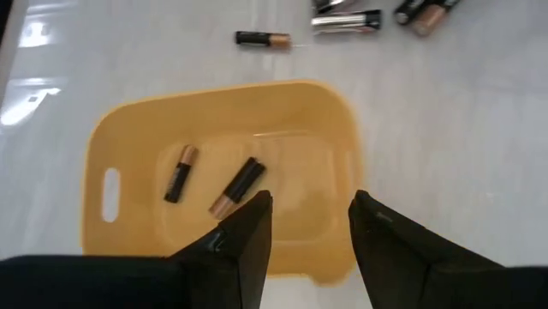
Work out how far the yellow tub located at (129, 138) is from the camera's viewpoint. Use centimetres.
17.7
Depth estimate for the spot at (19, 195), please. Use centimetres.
23.7
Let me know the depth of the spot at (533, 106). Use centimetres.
17.7
